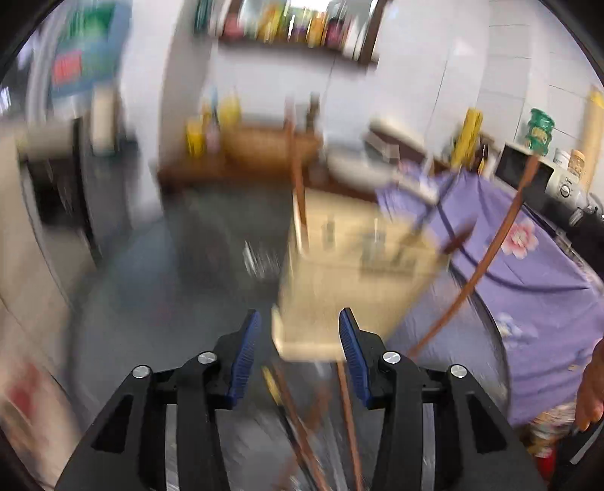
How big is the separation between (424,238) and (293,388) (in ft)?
0.698

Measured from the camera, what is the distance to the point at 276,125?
927 millimetres

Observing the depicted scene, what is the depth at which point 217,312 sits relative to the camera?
279mm

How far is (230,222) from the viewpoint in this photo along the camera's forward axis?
457 mm

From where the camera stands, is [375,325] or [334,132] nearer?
[375,325]

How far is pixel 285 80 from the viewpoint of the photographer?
86.2cm

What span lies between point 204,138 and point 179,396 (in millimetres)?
1056

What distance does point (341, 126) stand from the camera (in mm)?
1017

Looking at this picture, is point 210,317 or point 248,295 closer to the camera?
point 210,317

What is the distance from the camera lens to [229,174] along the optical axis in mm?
680

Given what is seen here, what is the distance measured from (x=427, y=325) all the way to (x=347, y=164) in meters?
0.573

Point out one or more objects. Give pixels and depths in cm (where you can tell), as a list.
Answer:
- cream utensil basket (351, 272): 17.3 cm
- round glass table (159, 287)

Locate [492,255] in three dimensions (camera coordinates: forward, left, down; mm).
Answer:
(121, -134, 1)

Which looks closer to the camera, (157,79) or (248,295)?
(248,295)

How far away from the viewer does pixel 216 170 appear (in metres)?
0.691

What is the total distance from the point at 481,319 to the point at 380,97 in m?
1.080

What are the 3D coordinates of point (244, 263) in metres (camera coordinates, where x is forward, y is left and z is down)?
(0.365, 0.092, 0.016)

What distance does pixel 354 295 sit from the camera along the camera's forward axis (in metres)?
0.191
